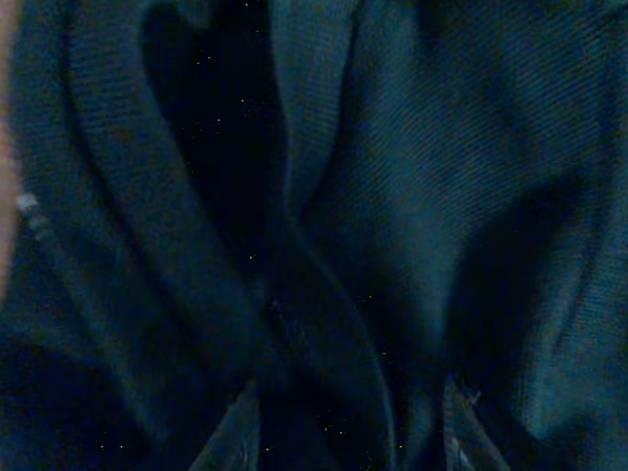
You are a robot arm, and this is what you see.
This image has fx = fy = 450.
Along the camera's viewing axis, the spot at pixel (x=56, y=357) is 10.5 centimeters out.
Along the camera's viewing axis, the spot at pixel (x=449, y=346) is 10.1 centimeters out.
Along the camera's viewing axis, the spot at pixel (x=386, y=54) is 9.1 centimeters out.
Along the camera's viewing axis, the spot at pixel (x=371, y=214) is 9.6 centimeters out.
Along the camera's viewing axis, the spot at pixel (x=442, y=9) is 8.9 centimeters out.
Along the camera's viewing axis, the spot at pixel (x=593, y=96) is 8.8 centimeters out.
